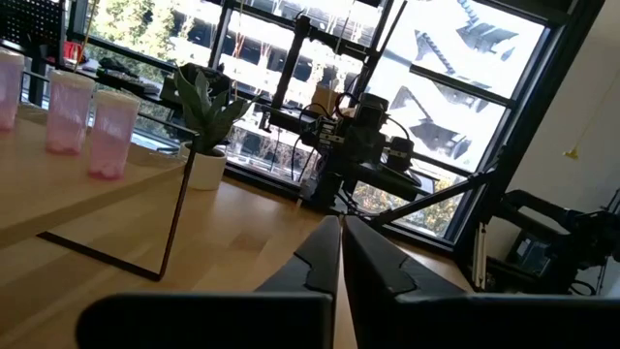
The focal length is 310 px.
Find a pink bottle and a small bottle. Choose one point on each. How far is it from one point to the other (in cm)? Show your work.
Pink bottle: at (117, 106), depth ≈ 22.3 cm
Small bottle: at (12, 88), depth ≈ 24.8 cm
Difference across the image ≈ 10.2 cm
Depth difference = 24.8 - 22.3 = 2.5 cm
Straight-line distance = √(difference across the image² + depth difference²) = √(10.2² + 2.5²) = 10.5 cm
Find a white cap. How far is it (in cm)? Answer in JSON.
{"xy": [65, 78], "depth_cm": 23.0}
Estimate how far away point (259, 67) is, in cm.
307.5
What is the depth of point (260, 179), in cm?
79.8
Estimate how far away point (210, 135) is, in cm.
65.3
